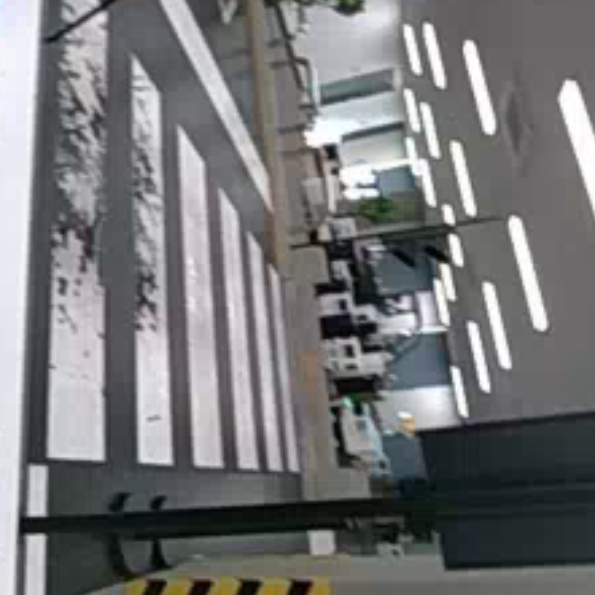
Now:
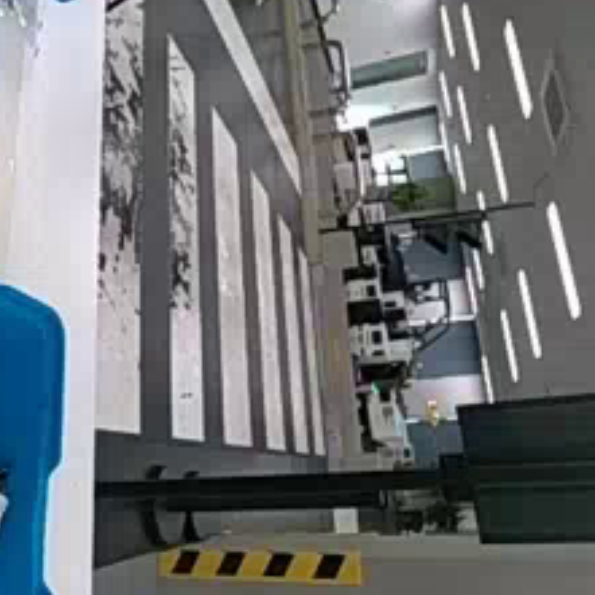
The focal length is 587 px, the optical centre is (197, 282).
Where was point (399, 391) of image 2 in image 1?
[373, 404]
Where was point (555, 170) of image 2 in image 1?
[518, 186]
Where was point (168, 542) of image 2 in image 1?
[134, 572]
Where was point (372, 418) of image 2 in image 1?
[347, 432]
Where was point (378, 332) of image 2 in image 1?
[350, 346]
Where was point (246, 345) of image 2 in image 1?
[216, 365]
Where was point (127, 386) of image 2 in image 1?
[91, 412]
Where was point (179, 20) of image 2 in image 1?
[143, 40]
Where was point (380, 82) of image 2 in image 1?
[349, 98]
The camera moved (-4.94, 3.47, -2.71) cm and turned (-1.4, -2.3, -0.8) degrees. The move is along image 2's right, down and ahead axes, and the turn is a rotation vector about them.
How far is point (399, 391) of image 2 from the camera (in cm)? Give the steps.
Same point in image 1: (373, 404)
Lens distortion: small
With the camera's turn undone = (373, 404) rotated by (1.4, 2.3, 0.8) degrees = (396, 393)
Disparity in x = 396 - 399 = -3 px, too small to triangulate
Depth by eye ≈ 940.2 cm
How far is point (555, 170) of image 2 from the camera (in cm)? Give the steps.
Same point in image 1: (518, 186)
Lens distortion: small
With the camera's turn undone = (518, 186) rotated by (1.4, 2.3, 0.8) degrees = (552, 174)
Disparity in y = 174 - 170 = 4 px, too small to triangulate
Depth by eye ≈ 593.1 cm
